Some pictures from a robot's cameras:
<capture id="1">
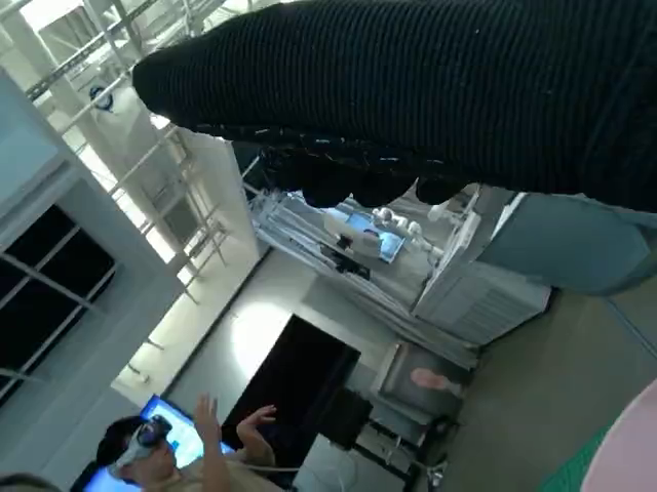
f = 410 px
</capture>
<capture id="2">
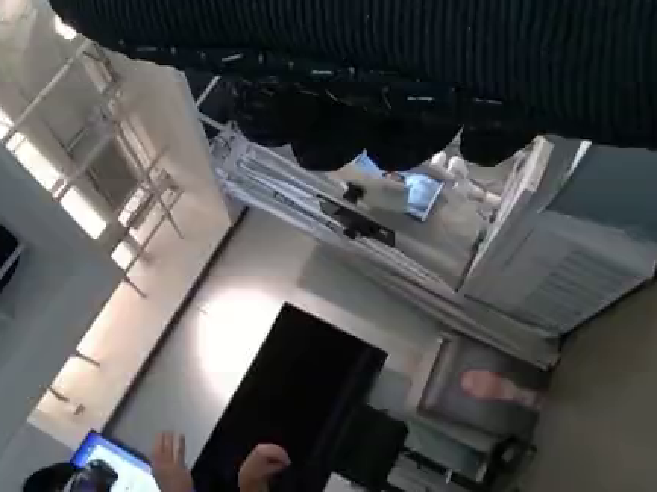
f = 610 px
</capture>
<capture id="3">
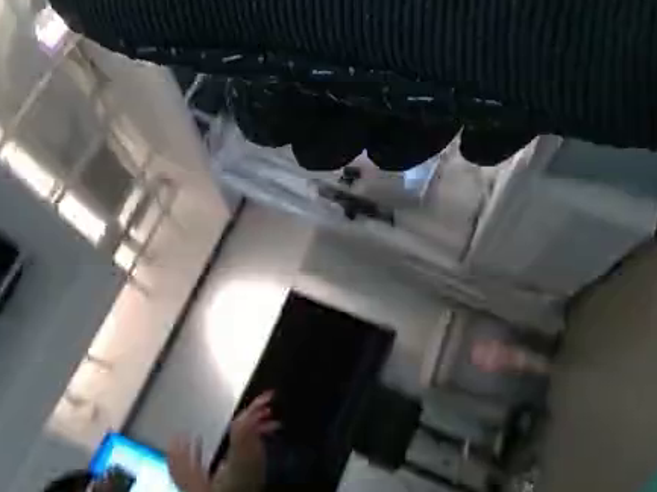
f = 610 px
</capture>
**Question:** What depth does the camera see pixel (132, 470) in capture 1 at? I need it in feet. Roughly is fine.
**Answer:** 4

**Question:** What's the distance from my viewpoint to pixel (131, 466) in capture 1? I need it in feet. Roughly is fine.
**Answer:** 4

